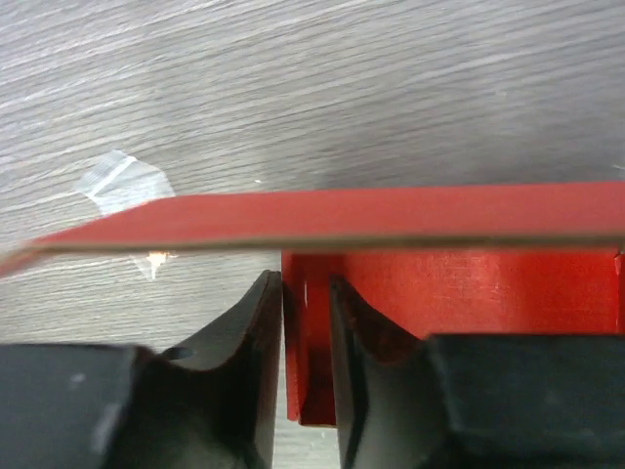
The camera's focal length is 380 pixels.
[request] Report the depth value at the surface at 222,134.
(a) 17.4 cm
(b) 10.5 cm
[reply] (a)
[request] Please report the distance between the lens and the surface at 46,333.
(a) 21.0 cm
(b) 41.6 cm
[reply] (a)
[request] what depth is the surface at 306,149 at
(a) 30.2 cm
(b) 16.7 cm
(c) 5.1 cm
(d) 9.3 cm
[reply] (b)
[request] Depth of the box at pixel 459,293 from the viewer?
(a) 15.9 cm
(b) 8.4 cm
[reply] (a)
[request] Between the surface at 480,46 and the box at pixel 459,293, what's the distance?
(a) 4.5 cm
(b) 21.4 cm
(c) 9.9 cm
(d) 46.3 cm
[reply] (c)
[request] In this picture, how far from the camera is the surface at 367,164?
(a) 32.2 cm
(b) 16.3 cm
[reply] (b)
